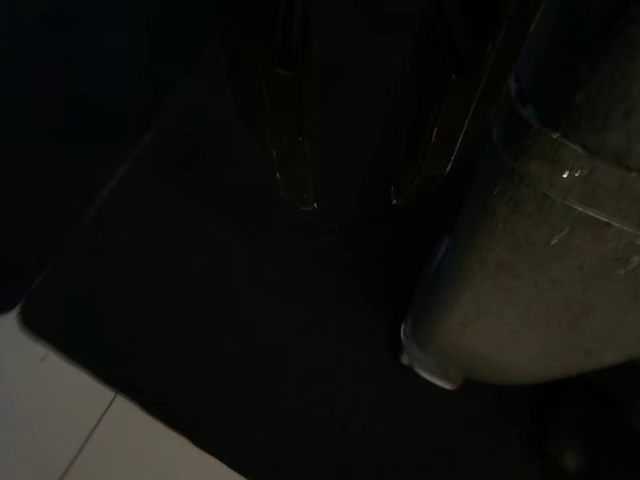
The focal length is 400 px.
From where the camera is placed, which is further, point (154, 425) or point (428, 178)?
point (154, 425)

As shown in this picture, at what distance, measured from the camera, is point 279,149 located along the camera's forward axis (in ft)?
0.26

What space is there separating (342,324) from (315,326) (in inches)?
1.27

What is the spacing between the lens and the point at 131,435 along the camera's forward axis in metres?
0.47

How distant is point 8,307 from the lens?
20.33 inches

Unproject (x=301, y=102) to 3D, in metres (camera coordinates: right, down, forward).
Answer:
(-0.003, -0.026, 0.070)

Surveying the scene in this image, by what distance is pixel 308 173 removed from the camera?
0.282 feet

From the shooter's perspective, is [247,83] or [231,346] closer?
[247,83]

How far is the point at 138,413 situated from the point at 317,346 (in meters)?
0.23

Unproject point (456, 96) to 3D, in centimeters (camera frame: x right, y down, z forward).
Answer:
(2.4, -2.7, 7.0)

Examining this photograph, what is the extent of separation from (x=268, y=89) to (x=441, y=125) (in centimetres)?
3.3

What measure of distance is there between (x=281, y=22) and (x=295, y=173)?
0.03 metres

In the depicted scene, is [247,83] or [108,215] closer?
[247,83]

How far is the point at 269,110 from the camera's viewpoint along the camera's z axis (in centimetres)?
7.2

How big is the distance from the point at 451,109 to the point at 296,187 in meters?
0.04

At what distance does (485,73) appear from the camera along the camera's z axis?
2.62 inches

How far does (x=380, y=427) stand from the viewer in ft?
1.48

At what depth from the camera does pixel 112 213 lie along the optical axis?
525 mm

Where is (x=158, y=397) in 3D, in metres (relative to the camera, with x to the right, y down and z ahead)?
(-0.195, 0.182, 0.475)

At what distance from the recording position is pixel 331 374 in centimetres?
46.3

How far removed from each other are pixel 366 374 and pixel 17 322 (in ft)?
1.49
